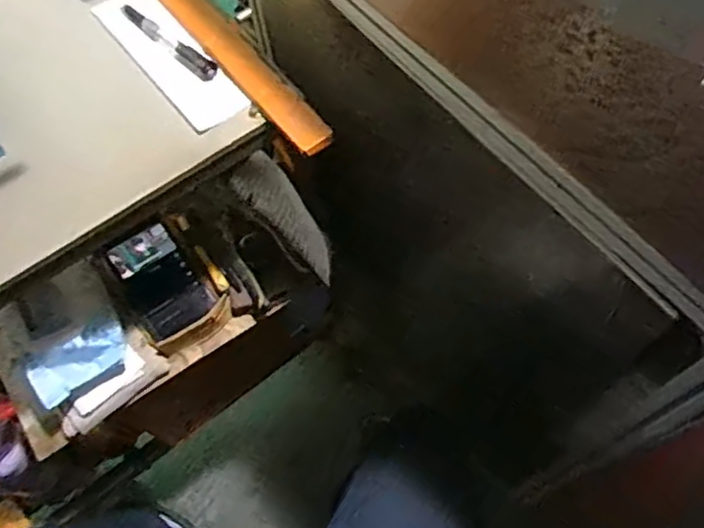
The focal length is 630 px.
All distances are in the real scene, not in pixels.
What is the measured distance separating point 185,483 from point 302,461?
0.23m

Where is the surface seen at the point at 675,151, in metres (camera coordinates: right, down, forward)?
(0.174, -0.060, 0.332)

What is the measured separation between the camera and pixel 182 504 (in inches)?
47.99

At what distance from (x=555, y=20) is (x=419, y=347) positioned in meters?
0.89

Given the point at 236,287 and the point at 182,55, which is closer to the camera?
the point at 182,55

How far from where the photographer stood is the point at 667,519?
55.0cm

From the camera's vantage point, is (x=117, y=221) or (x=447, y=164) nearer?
(x=117, y=221)

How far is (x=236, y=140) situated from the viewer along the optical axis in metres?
0.57

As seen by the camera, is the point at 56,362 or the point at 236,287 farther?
the point at 236,287

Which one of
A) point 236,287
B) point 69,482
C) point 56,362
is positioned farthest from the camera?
point 69,482

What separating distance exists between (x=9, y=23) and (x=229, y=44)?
186 millimetres

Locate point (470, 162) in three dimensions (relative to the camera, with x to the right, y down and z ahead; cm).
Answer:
(20.2, -17.2, 106.3)

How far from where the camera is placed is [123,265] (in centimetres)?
72.9

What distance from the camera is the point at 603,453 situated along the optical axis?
1.993ft

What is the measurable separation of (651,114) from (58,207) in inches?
18.08

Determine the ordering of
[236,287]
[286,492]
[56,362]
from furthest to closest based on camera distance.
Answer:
1. [286,492]
2. [236,287]
3. [56,362]

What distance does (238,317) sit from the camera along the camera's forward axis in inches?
29.73

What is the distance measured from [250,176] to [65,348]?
0.30m

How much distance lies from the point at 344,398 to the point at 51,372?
2.057ft

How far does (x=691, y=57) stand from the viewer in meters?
0.29

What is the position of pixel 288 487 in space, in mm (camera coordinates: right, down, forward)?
(-118, 418, 1187)

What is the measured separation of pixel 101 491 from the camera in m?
0.97

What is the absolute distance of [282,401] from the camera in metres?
1.24
